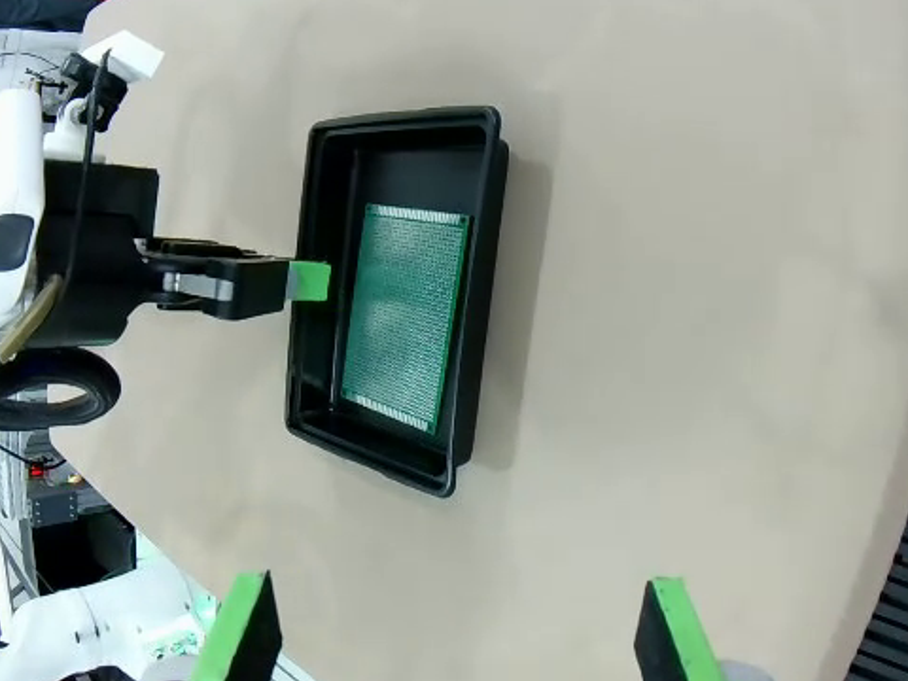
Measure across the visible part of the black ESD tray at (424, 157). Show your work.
Real size ≈ 18.9 cm
Edges: (374, 468), (412, 113)
Apparent size = √((412 - 374)² + (468 - 113)²) = 357 px
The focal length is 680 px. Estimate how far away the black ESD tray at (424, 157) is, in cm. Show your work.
Distance = focal length × real size / apparent size = 680 × 18.9 / 357 = 36.0 cm
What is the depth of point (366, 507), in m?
0.417
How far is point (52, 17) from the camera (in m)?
2.260
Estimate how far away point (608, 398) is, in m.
0.306
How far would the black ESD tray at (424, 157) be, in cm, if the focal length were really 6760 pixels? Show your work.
Distance = focal length × real size / apparent size = 6760 × 18.9 / 357 = 357.9 cm
